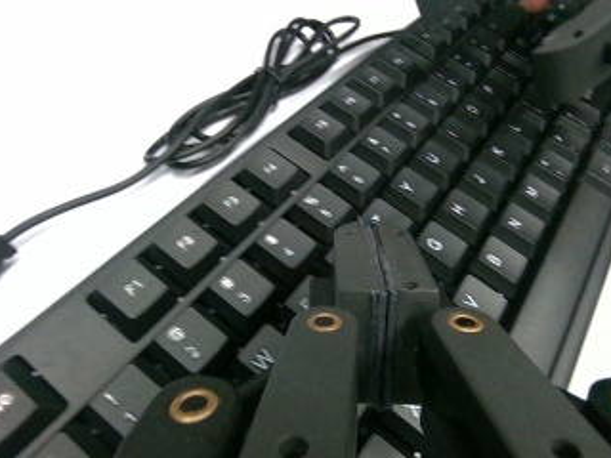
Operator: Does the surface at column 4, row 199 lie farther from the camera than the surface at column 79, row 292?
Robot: yes
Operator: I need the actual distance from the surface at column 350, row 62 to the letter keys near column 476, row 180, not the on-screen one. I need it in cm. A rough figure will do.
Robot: 10
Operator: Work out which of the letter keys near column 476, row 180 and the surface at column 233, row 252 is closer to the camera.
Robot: surface at column 233, row 252
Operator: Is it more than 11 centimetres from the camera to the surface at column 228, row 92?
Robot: yes
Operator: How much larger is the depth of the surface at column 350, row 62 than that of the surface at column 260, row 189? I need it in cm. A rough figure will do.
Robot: 7
